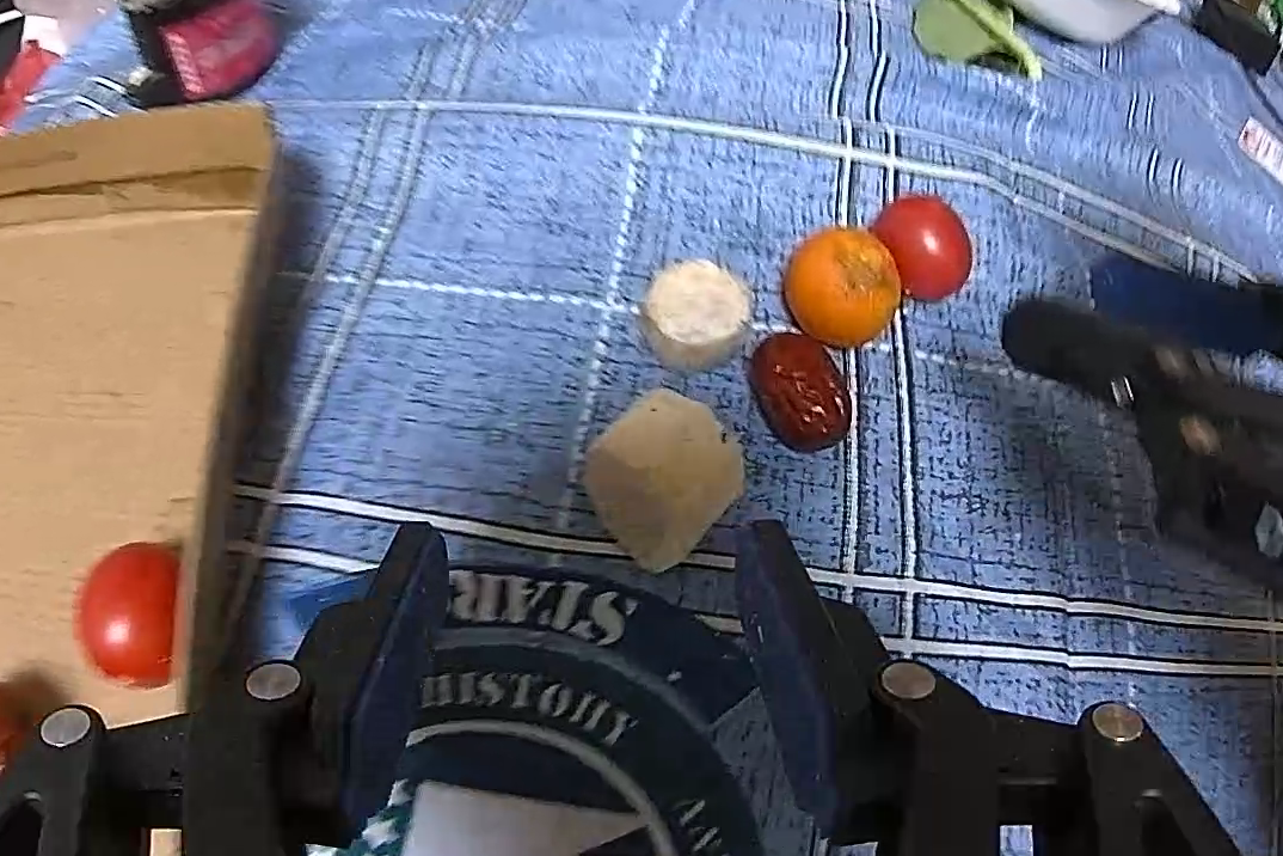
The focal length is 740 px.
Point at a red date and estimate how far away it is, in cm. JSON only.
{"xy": [800, 390], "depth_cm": 17.2}
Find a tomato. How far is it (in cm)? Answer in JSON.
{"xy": [132, 615], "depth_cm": 12.2}
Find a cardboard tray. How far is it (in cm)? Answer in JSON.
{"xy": [65, 188], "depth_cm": 20.1}
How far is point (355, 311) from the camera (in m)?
0.202
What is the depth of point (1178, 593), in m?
0.153
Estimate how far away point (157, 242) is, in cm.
20.9
